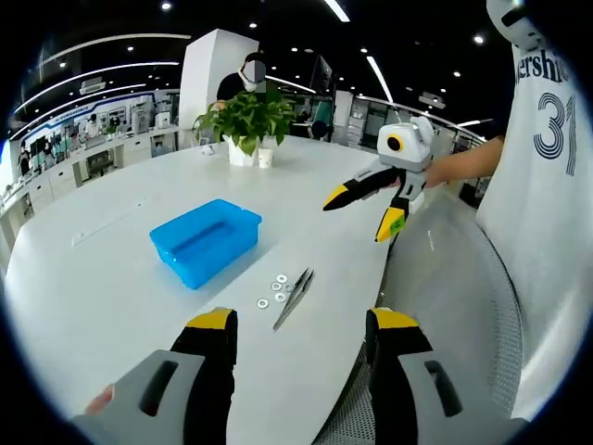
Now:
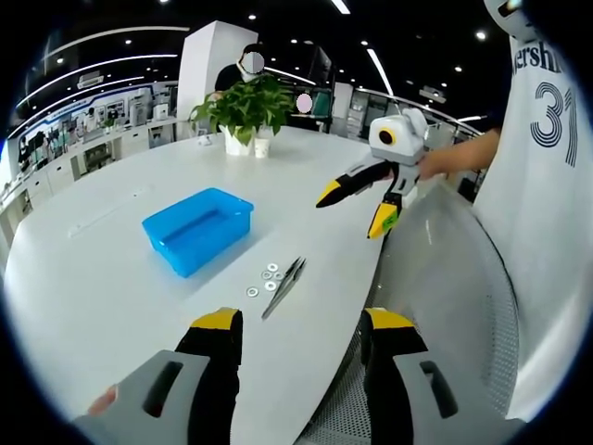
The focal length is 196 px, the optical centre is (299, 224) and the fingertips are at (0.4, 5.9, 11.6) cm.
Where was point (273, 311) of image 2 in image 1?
[283, 322]
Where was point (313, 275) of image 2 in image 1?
[321, 286]
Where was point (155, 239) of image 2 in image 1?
[162, 250]
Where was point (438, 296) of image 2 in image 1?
[444, 303]
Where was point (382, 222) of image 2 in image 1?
[389, 225]
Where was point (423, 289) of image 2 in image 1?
[429, 297]
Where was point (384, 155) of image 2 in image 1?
[391, 161]
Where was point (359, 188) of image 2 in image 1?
[366, 194]
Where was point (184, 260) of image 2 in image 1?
[193, 272]
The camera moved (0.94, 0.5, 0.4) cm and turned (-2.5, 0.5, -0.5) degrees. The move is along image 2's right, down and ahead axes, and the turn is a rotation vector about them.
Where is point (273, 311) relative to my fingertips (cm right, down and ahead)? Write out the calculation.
Same point in image 1: (283, 322)
Lens distortion: small
Without the rotation = (283, 322) rotated by (2.5, -0.5, 0.5) degrees = (281, 311)
Disparity in x = 281 - 273 = 8 px, too small to triangulate
Estimated depth ≈ 22.6 cm
Right of the camera ≈ -3.2 cm
Down from the camera ≈ 10.8 cm
Offset = (right, down, depth) - fingertips = (-3.2, 10.8, 22.6) - (0.4, 5.9, 11.6) = (-3.6, 4.9, 11.0) cm
Would the fingertips close on that exact spot? no
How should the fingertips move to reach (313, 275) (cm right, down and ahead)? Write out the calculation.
Same point in image 1: (321, 286)
Lens distortion: small
Without the rotation = (321, 286) rotated by (2.5, -0.5, 0.5) degrees = (319, 277)
Disparity in x = 319 - 313 = 6 px, too small to triangulate
Estimated depth ≈ 28.5 cm
Right of the camera ≈ 2.2 cm
Down from the camera ≈ 7.7 cm
Offset = (right, down, depth) - fingertips = (2.2, 7.7, 28.5) - (0.4, 5.9, 11.6) = (1.8, 1.8, 16.9) cm
Would the fingertips close on that exact spot? no
